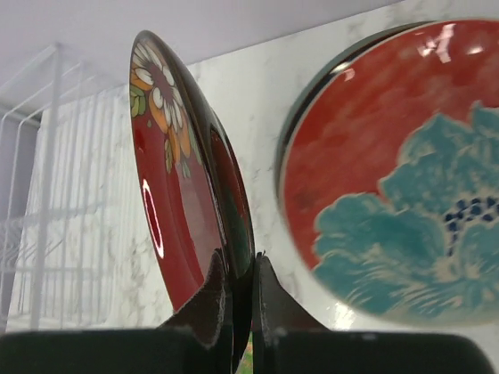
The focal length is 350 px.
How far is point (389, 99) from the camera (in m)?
0.274
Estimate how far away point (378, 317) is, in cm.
23.5
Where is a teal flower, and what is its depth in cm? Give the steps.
Location: (438, 251)
Opposite edges: (425, 125), (425, 323)
Span in the image = 323 − 125 = 198 px
Physical span ≈ 14.2 cm
Depth = focal length × physical span ÷ span in the image = 350 × 14.2 ÷ 198 = 25.1 cm
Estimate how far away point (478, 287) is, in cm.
20.9
